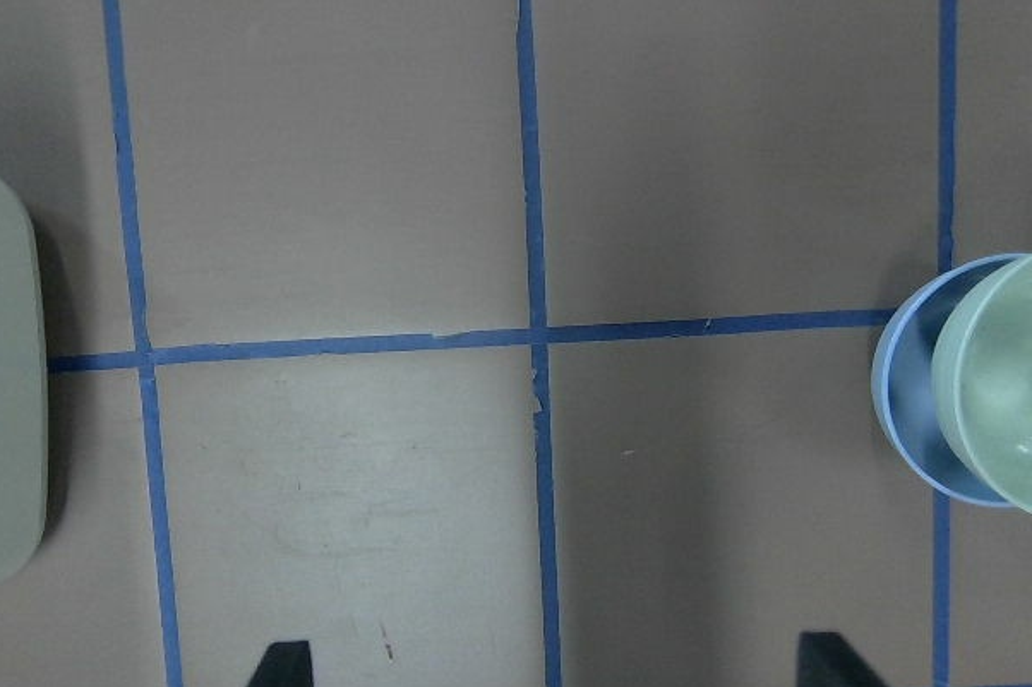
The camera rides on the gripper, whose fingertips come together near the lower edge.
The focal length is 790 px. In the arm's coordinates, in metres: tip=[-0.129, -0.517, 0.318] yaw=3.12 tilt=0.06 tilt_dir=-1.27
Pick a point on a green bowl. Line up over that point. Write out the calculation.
Green bowl: pixel (984, 345)
Spot straight below the gripper: (523, 433)
Gap right in the image ≈ 0.267 m
Gap up in the image ≈ 0.051 m
Image right, in the arm's axes = (cos(yaw), sin(yaw)) = (cos(3.12), sin(3.12)) = (-1.000, 0.022)
Image up, in the arm's axes = (-sin(yaw), cos(yaw)) = (-0.022, -1.000)
Move = gap right × image right + gap up × image up = 0.267 × (-1.000, 0.022) + 0.051 × (-0.022, -1.000) = (-0.268, -0.045) m
New position = tip + move = (-0.129, -0.517) + (-0.268, -0.045) = (-0.397, -0.562) m
Length of the move = √((-0.268)² + (-0.045)²) = 0.272 m
Already lined up (within 0.02 m)? 0.272 ≥ 0.02, so no
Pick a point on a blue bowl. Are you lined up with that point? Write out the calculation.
Blue bowl: pixel (900, 365)
Spot straight below the gripper: (523, 433)
Gap right in the image ≈ 0.210 m
Gap up in the image ≈ 0.041 m
Image right, in the arm's axes = (cos(yaw), sin(yaw)) = (cos(3.12), sin(3.12)) = (-1.000, 0.022)
Image up, in the arm's axes = (-sin(yaw), cos(yaw)) = (-0.022, -1.000)
Move = gap right × image right + gap up × image up = 0.210 × (-1.000, 0.022) + 0.041 × (-0.022, -1.000) = (-0.211, -0.036) m
New position = tip + move = (-0.129, -0.517) + (-0.211, -0.036) = (-0.340, -0.553) m
Length of the move = √((-0.211)² + (-0.036)²) = 0.214 m
Lined up (within 0.02 m)? 0.214 ≥ 0.02, so no
